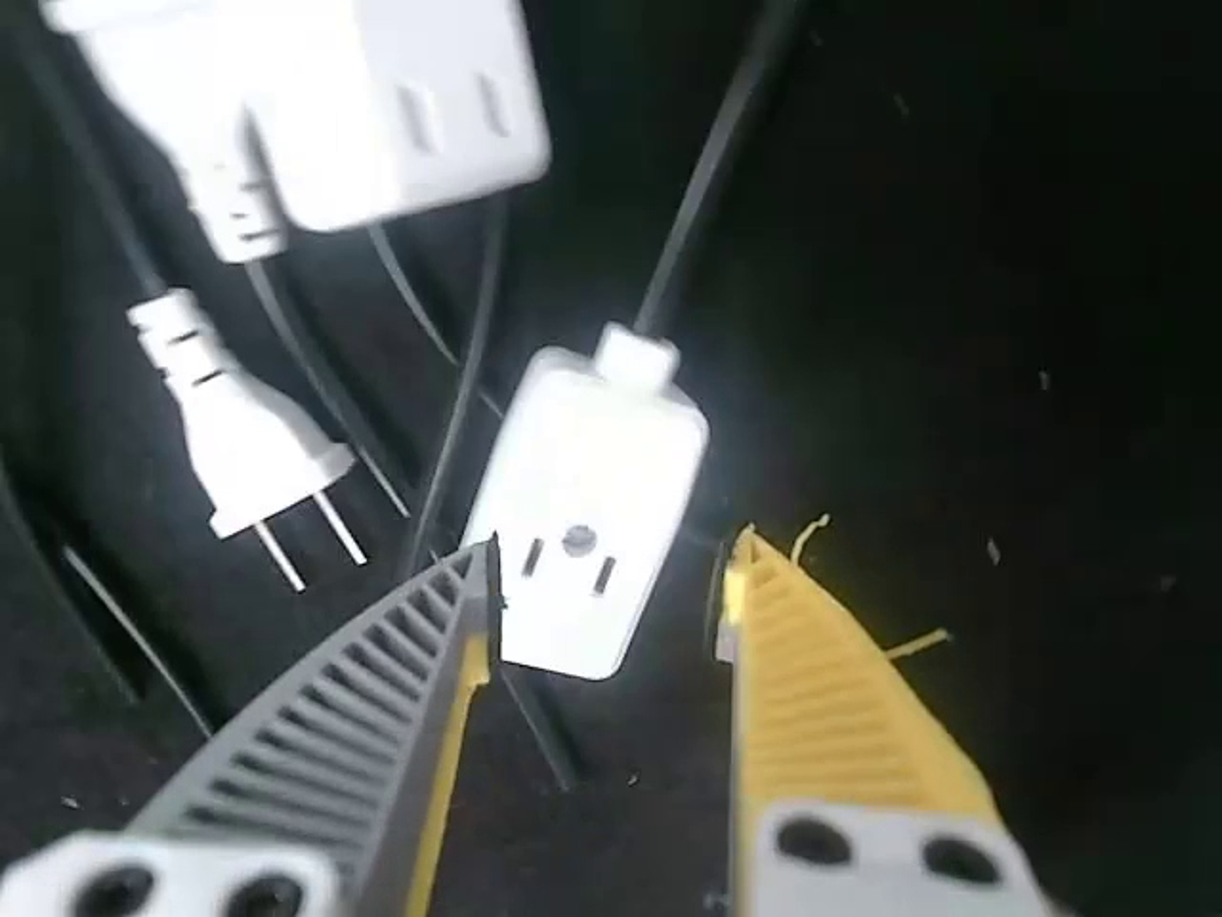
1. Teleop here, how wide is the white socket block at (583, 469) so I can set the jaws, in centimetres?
My estimate is 3.2 centimetres.
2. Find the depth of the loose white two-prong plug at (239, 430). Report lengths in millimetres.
Depth: 139 millimetres.
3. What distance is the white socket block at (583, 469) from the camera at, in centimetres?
13.0 centimetres.
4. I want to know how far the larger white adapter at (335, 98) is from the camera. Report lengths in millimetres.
About 97 millimetres.
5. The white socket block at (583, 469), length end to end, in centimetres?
Maybe 5.6 centimetres.
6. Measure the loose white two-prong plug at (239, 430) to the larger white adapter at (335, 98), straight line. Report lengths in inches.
approx 2.4 inches
